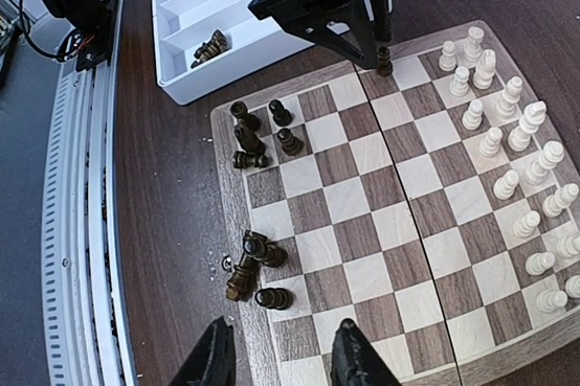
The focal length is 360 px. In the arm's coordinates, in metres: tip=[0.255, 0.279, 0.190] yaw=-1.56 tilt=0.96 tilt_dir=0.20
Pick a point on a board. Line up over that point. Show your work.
Board: at (386, 216)
Spot straight below the gripper: (345, 328)
Gap right in the picture ≈ 0.039 m
Gap up in the picture ≈ 0.079 m
Picture right, in the arm's axes = (cos(yaw), sin(yaw)) = (cos(-1.56), sin(-1.56)) = (0.011, -1.000)
Picture up, in the arm's axes = (-sin(yaw), cos(yaw)) = (1.000, 0.011)
Move = gap right × picture right + gap up × picture up = 0.039 × (0.011, -1.000) + 0.079 × (1.000, 0.011) = (0.079, -0.038) m
Goal = tip + move = (0.255, 0.279) + (0.079, -0.038) = (0.334, 0.241) m
Length of the move = √(0.079² + (-0.038)²) = 0.088 m
Already lined up (within 0.02 m)? 0.088 ≥ 0.02, so no
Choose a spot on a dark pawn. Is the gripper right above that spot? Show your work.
Dark pawn: at (282, 115)
Spot straight below the gripper: (345, 328)
Gap right in the picture ≈ -0.034 m
Gap up in the picture ≈ 0.171 m
Picture right, in the arm's axes = (cos(yaw), sin(yaw)) = (cos(-1.56), sin(-1.56)) = (0.011, -1.000)
Picture up, in the arm's axes = (-sin(yaw), cos(yaw)) = (1.000, 0.011)
Move = gap right × picture right + gap up × picture up = -0.034 × (0.011, -1.000) + 0.171 × (1.000, 0.011) = (0.171, 0.036) m
Goal = tip + move = (0.255, 0.279) + (0.171, 0.036) = (0.426, 0.315) m
Length of the move = √(0.171² + 0.036²) = 0.175 m
Lined up (within 0.02 m)? 0.175 ≥ 0.02, so no
